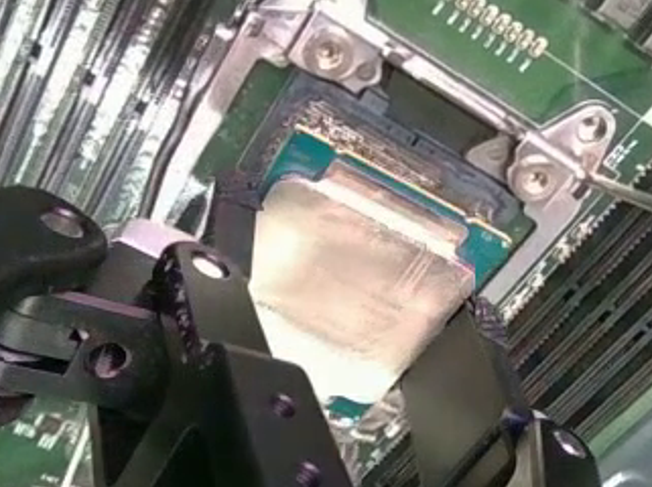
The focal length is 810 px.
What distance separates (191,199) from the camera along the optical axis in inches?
6.36

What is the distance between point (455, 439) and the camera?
0.131 m

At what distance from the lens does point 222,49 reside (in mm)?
148

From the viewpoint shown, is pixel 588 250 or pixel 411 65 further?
pixel 588 250

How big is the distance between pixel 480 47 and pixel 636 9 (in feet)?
0.086

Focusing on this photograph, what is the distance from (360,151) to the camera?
155mm

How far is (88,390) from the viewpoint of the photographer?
10.0 cm

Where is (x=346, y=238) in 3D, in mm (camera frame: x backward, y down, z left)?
(-142, -1, -3)

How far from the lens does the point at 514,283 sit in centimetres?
17.4

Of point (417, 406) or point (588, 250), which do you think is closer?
point (417, 406)

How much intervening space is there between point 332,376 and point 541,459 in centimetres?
5.4

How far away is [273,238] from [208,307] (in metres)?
0.041

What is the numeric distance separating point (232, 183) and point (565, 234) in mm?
72

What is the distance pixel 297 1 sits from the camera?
0.471 feet

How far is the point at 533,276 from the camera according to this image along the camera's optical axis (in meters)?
0.174

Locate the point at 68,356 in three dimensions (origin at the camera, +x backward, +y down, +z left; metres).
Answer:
(-0.098, 0.014, 0.032)

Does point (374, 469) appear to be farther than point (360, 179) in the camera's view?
Yes

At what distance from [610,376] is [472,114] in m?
0.075

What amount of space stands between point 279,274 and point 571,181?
2.38 inches

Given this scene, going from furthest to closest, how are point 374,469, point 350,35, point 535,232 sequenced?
point 374,469
point 535,232
point 350,35

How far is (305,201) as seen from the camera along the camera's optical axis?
138 mm

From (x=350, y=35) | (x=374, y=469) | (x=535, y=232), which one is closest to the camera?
(x=350, y=35)

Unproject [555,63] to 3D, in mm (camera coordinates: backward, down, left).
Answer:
(-152, -32, -42)
